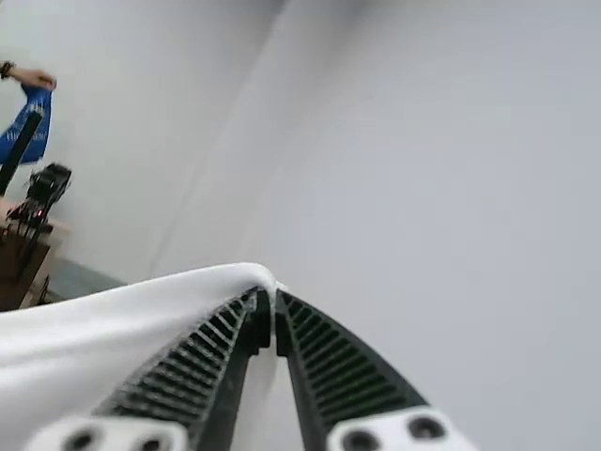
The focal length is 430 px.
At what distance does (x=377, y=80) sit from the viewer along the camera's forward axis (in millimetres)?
836

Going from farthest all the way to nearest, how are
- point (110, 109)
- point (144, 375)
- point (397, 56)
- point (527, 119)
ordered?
1. point (110, 109)
2. point (397, 56)
3. point (527, 119)
4. point (144, 375)

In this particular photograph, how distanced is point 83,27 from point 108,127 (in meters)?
0.29

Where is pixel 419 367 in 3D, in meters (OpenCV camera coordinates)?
(0.150, 0.178, 0.517)

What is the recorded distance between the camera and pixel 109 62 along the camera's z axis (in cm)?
126.0

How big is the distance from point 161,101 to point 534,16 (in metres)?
1.03

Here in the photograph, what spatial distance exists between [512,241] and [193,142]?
105.9 centimetres

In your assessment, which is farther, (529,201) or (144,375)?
(529,201)

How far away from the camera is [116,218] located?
1292 mm

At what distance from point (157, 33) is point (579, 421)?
1.36 meters

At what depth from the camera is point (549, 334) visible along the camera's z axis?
1.380ft

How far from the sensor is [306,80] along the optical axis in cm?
107.1

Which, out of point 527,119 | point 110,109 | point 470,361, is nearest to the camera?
point 470,361

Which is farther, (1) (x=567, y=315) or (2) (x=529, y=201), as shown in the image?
(2) (x=529, y=201)

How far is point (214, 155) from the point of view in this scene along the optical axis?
1327 mm

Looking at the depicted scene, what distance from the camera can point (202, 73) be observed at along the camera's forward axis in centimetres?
134.4

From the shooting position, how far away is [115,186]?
4.215 ft

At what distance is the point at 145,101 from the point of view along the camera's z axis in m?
1.30

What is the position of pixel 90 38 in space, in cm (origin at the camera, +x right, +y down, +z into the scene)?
(-59.2, -52.6, 124.1)

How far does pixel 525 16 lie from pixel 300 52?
648 millimetres

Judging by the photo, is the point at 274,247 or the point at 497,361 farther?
the point at 274,247

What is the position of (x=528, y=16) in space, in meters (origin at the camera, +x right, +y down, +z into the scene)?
(0.336, -0.294, 0.616)

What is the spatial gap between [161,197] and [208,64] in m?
0.45
